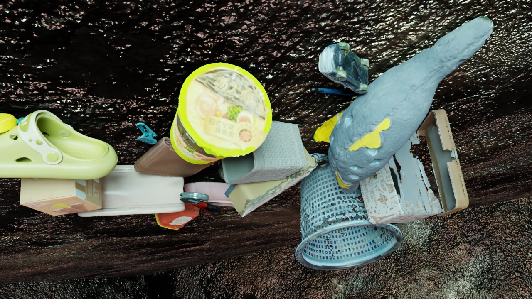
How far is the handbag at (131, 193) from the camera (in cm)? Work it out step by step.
Edge pixels: (77, 213), (184, 208)
Real size parallel to the image plane ≈ 22.0 cm
Size in the image = √((184 - 77)² + (213 - 208)²) = 107 px
Focal length ≈ 380 px
Depth = focal length · real size / size in the image = 380 · 22.0 / 107 = 78.1 cm
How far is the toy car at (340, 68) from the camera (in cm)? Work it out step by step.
Edge pixels: (319, 56), (368, 81)
Real size parallel to the image plane ≈ 6.7 cm
Size in the image = √((368 - 319)² + (81 - 56)²) = 55 px
Depth = focal length · real size / size in the image = 380 · 6.7 / 55 = 46.3 cm
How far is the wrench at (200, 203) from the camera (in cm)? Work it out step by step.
Edge pixels: (180, 194), (221, 210)
Real size parallel to the image plane ≈ 9.1 cm
Size in the image = √((221 - 180)² + (210 - 194)²) = 44 px
Depth = focal length · real size / size in the image = 380 · 9.1 / 44 = 78.6 cm
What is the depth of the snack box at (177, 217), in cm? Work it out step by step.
Edge pixels: (158, 224), (199, 209)
Real size parallel to the image plane ≈ 10.8 cm
Size in the image = √((199 - 158)² + (224 - 209)²) = 44 px
Depth = focal length · real size / size in the image = 380 · 10.8 / 44 = 93.3 cm
